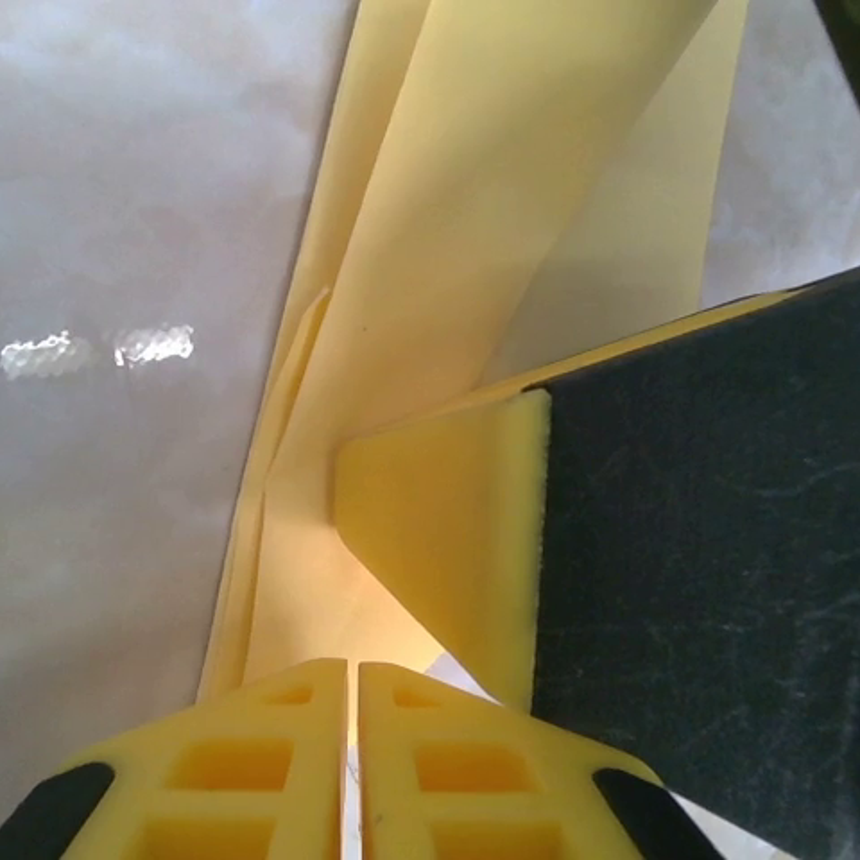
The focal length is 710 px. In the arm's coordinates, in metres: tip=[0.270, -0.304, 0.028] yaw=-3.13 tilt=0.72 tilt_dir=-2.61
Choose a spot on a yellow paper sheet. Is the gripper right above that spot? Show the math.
Yellow paper sheet: at (524, 94)
Where the gripper would land: (297, 655)
Error right in the picture ≈ 0.044 m
Error up in the picture ≈ 0.088 m
Picture right, in the arm's axes = (cos(yaw), sin(yaw)) = (cos(-3.13), sin(-3.13)) = (-1.000, -0.012)
Picture up, in the arm's axes = (-sin(yaw), cos(yaw)) = (0.012, -1.000)
Move = error right * picture right + error up * picture up = 0.044 * (-1.000, -0.012) + 0.088 * (0.012, -1.000) = (-0.043, -0.089) m
Goal = tip + move = (0.270, -0.304) + (-0.043, -0.089) = (0.227, -0.393) m
Length of the move = sqrt((-0.043)^2 + (-0.089)^2) = 0.099 m
Lined up (within 0.02 m)? 0.099 >= 0.02, so no
